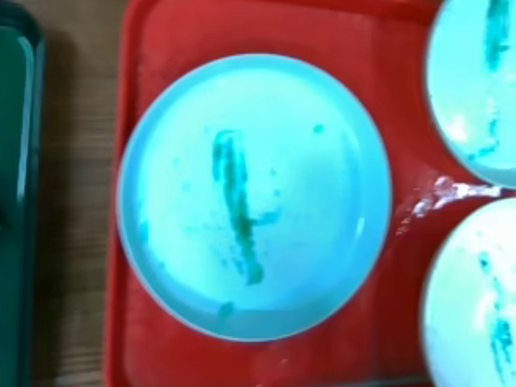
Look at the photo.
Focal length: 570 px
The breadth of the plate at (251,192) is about 19 cm.
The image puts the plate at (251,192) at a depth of 38 cm.
